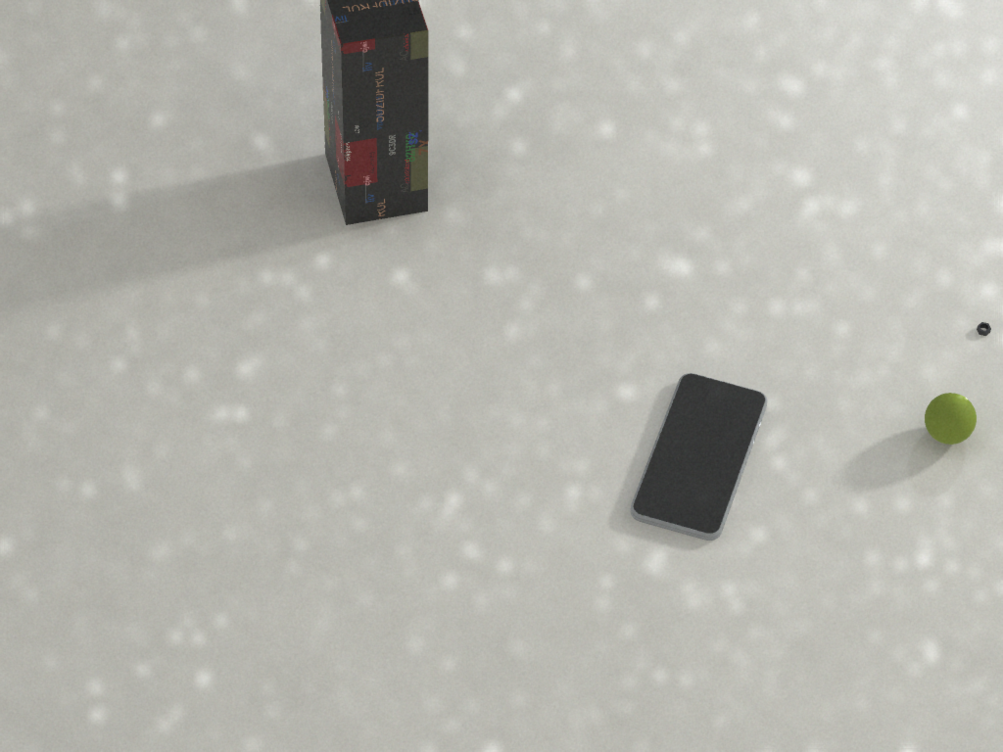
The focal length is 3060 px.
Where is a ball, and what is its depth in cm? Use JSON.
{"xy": [950, 418], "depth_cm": 234.1}
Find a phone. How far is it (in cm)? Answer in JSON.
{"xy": [698, 456], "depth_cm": 234.7}
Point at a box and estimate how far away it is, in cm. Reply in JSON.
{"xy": [376, 106], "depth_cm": 239.8}
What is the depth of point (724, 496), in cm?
232.3
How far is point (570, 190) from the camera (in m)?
2.528
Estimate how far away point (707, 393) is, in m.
2.386
